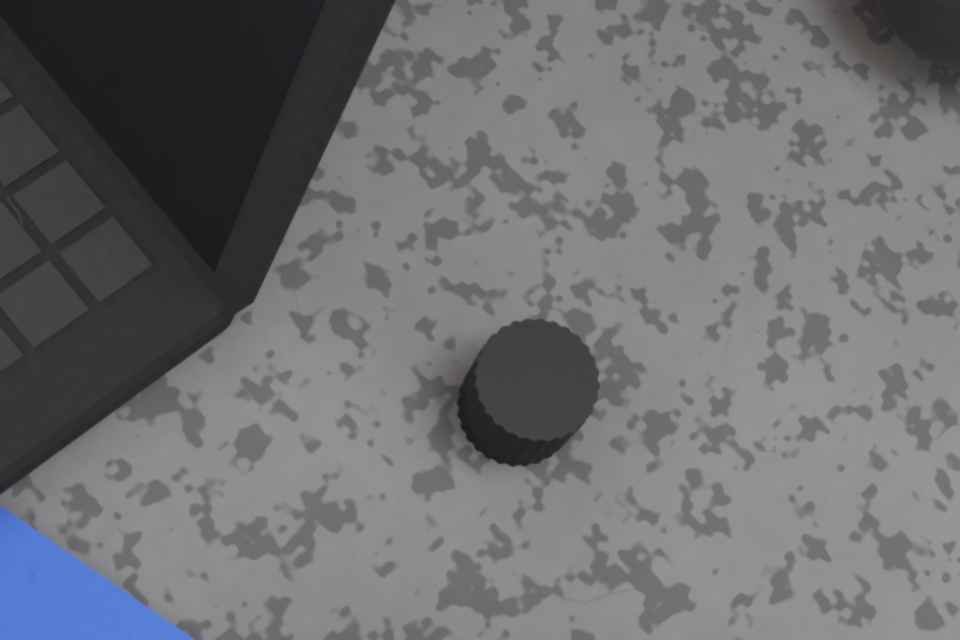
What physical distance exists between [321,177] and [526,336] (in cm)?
7.6

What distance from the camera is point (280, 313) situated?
0.40m

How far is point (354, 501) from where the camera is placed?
388 millimetres

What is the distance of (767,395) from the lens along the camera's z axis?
0.42 metres

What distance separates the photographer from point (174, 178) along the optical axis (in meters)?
0.37

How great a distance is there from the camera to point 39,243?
38.1 cm

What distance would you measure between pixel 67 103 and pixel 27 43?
17mm

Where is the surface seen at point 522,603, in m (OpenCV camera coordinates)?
(0.011, 0.071, 0.387)

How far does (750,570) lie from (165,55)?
195 millimetres

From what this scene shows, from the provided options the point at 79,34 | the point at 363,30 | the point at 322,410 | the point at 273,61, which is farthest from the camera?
the point at 322,410

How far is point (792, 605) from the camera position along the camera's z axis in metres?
0.40

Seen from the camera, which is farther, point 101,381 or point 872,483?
point 872,483

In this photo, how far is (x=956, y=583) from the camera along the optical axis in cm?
40.8

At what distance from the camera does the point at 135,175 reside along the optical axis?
1.247ft

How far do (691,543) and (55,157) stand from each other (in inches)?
7.43

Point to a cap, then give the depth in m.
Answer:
(527, 392), 0.375 m

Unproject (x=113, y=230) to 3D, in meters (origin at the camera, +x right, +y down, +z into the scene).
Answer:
(-0.091, -0.022, 0.384)

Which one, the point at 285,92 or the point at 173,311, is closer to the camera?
the point at 285,92
